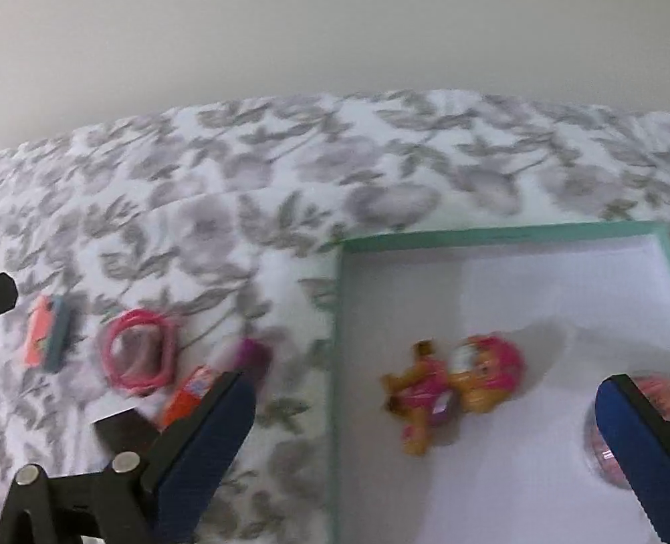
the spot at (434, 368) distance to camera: 0.210 m
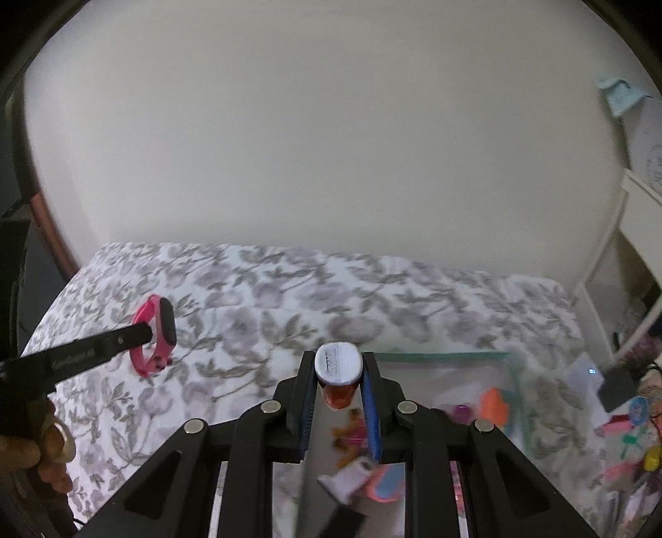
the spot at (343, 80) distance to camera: 0.273 m
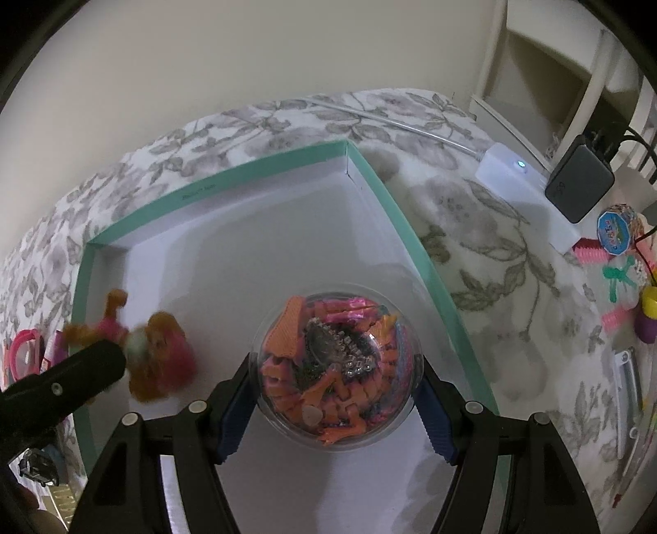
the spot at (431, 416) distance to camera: 0.082 m
